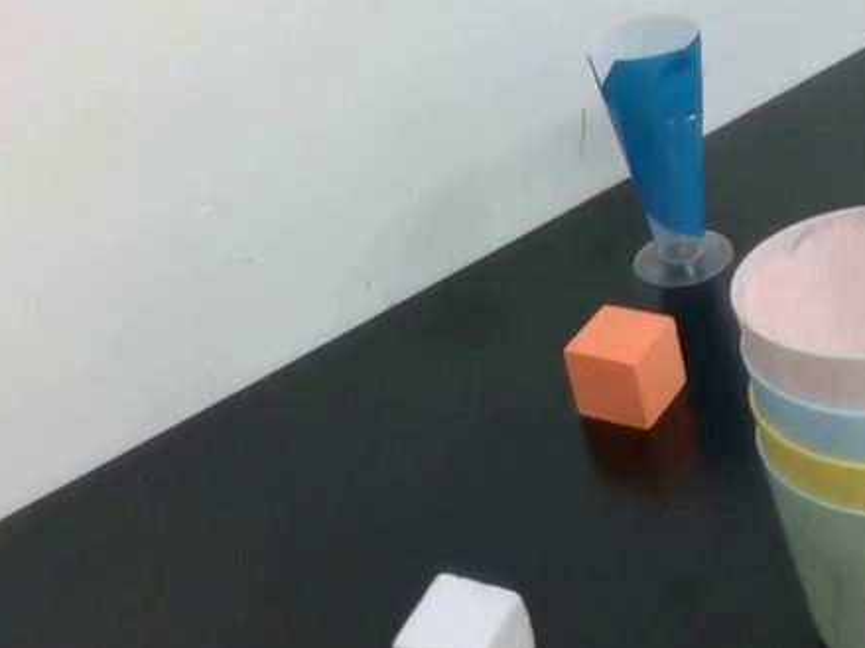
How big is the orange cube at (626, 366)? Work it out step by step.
Real span ≈ 5.4 cm
Opposite edges: (565, 355), (683, 377)
Span in the image = √((683 - 565)² + (377 - 355)²) = 120 px
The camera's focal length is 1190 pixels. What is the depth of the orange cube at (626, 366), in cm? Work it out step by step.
Depth = focal length · real span / span in the image = 1190 · 5.4 / 120 = 53.5 cm
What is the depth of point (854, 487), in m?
0.321
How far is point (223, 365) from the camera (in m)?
0.604
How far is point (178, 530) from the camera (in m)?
0.524
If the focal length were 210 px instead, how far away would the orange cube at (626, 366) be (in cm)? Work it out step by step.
Depth = focal length · real span / span in the image = 210 · 5.4 / 120 = 9.4 cm
